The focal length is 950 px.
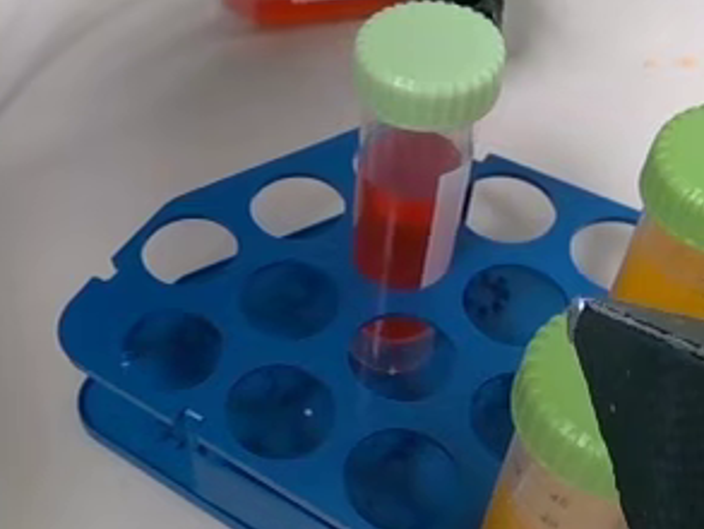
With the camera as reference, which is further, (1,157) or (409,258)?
(1,157)

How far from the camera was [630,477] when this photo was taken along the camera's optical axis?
0.096 m

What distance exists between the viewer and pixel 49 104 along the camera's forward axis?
0.374 meters

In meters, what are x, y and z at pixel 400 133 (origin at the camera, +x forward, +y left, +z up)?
(0.227, -0.011, 0.031)

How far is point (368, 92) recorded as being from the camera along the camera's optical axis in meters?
0.222

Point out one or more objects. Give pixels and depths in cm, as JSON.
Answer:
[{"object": "blue rack", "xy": [306, 446], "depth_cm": 24.0}]

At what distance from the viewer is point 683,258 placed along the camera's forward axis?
0.212 meters

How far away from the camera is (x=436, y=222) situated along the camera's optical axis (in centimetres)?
25.3

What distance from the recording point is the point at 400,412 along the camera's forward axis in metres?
0.244

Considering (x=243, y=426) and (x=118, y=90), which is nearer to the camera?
(x=243, y=426)

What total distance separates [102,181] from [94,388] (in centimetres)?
9.4

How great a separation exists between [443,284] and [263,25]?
0.180 meters

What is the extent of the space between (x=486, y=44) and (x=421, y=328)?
0.080m

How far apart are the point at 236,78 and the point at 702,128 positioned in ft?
0.702

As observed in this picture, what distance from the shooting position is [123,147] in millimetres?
358

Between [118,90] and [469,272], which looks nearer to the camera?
[469,272]

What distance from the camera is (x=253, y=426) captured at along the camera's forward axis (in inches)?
9.67

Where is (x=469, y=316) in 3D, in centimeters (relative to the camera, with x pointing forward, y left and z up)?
(27.2, -3.2, -1.4)
